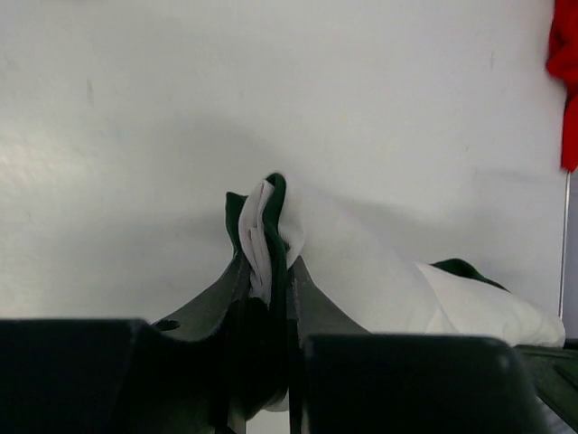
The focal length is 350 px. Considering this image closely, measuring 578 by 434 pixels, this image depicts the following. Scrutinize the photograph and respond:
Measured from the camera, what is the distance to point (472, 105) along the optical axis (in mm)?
473

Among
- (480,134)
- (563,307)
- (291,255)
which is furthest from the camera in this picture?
(563,307)

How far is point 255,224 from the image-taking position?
13.5 centimetres

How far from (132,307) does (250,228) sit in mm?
184

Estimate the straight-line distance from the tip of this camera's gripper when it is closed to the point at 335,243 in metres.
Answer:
0.029

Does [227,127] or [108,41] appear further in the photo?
[227,127]

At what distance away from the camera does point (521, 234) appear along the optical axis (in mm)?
547

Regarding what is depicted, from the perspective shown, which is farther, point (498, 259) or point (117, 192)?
point (498, 259)

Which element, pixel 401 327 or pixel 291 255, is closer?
pixel 291 255

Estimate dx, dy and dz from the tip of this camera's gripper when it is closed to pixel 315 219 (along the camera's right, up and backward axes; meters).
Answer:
(0.018, 0.018, 0.000)

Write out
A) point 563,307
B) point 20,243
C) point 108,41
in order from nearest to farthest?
point 20,243, point 108,41, point 563,307

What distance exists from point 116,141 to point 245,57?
13.1 cm

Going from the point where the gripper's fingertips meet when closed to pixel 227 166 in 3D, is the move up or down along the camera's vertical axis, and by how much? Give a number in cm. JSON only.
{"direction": "up", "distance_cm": 6.3}

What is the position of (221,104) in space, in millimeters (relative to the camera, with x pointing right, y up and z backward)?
(-56, 97, -298)

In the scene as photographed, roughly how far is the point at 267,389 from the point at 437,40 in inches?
18.38

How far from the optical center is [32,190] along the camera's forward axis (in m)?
0.236

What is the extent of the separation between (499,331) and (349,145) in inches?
8.60

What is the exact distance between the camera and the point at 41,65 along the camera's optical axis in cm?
23.5

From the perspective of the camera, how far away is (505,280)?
528 millimetres

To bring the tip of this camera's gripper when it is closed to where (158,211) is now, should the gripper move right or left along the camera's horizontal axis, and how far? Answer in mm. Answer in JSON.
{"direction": "left", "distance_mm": 95}

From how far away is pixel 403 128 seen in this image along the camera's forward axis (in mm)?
408

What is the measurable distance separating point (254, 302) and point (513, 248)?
552 millimetres

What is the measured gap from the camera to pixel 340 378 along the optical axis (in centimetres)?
3.1

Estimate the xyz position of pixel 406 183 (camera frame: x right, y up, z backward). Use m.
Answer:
(0.140, 0.041, -0.414)

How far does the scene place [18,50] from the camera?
0.229 meters

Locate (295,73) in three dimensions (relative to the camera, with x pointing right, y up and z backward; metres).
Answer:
(0.008, 0.138, -0.333)

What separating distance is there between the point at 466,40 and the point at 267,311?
50.0 cm
